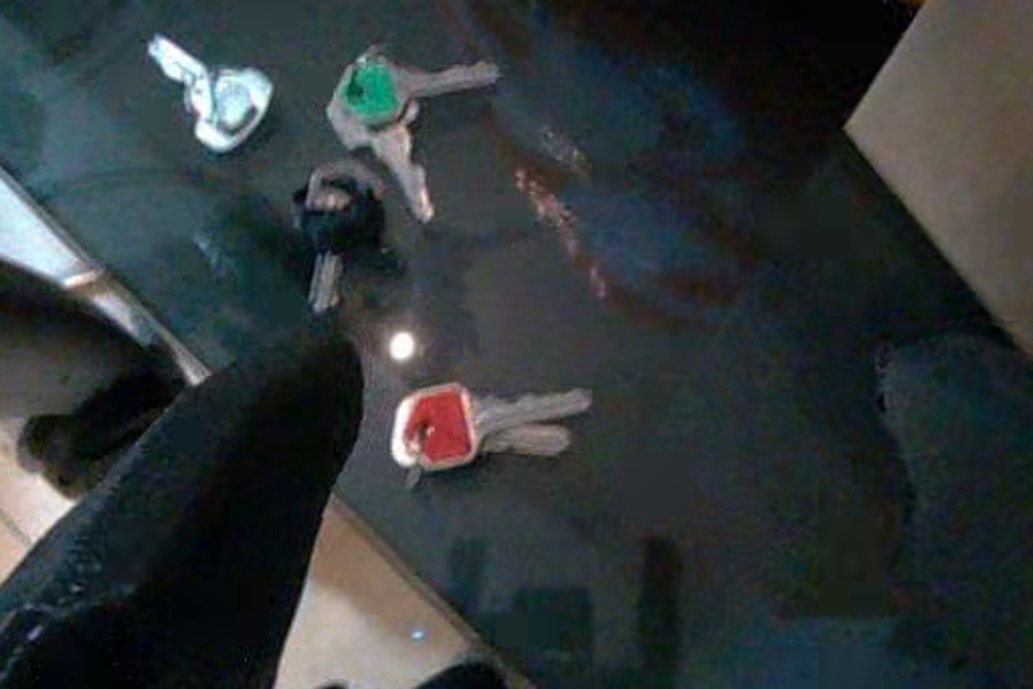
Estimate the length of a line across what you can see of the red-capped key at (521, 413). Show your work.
Physical size ≈ 5.5 cm
Endpoints: (392, 441), (592, 399)
Apparent size = √((592 − 392)² + (441 − 399)²) = 204 px
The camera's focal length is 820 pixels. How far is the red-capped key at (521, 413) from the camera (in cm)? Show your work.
Distance from the camera = focal length × physical size / apparent size = 820 × 5.5 / 204 = 22.1 cm
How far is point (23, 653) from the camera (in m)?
0.053
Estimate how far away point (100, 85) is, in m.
0.268
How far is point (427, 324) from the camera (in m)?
0.236
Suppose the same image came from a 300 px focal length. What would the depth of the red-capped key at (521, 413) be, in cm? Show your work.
Distance from the camera = focal length × physical size / apparent size = 300 × 5.5 / 204 = 8.1 cm
